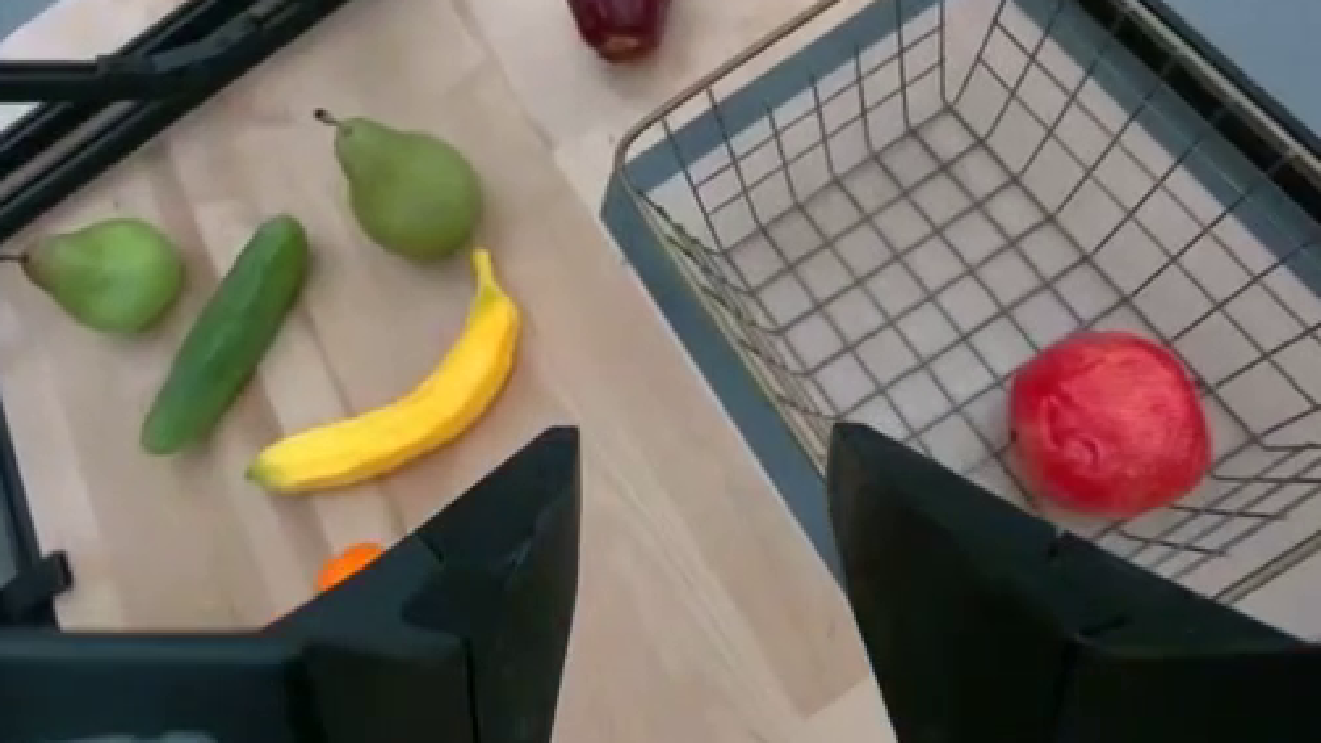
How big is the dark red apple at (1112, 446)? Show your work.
Real size ≈ 7.8 cm
Edge pixels: (1085, 335), (1130, 516)
Apparent size = √((1130 - 1085)² + (516 - 335)²) = 187 px
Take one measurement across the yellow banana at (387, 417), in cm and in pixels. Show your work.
Real size ≈ 15.6 cm
Edge pixels: (311, 490), (510, 303)
Apparent size = √((510 - 311)² + (490 - 303)²) = 273 px
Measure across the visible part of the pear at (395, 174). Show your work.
Real size ≈ 6.5 cm
Edge pixels: (377, 242), (406, 133)
Apparent size = √((406 - 377)² + (242 - 133)²) = 113 px
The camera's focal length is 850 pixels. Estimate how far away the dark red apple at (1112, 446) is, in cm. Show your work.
Distance = focal length · real size / apparent size = 850 · 7.8 / 187 = 35.5 cm
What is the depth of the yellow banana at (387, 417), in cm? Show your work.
Distance = focal length · real size / apparent size = 850 · 15.6 / 273 = 48.6 cm
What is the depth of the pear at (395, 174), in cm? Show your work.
Distance = focal length · real size / apparent size = 850 · 6.5 / 113 = 48.9 cm
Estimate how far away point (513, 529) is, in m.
0.075
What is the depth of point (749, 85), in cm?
52.0
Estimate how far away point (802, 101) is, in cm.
50.7
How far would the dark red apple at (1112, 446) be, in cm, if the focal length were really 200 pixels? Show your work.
Distance = focal length · real size / apparent size = 200 · 7.8 / 187 = 8.3 cm
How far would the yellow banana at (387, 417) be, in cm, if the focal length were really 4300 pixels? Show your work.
Distance = focal length · real size / apparent size = 4300 · 15.6 / 273 = 245.7 cm
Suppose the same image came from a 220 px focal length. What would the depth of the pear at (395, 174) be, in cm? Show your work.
Distance = focal length · real size / apparent size = 220 · 6.5 / 113 = 12.7 cm
